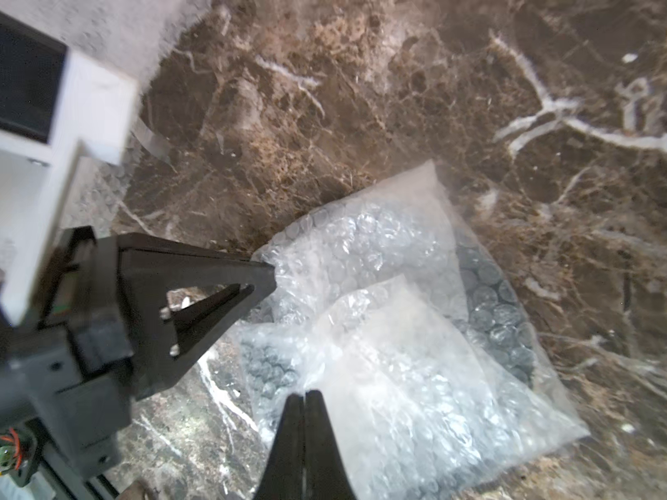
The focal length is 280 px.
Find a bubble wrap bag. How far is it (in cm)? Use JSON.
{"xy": [403, 368], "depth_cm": 13.7}
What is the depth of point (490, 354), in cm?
13.1
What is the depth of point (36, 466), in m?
0.287
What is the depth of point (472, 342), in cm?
13.2
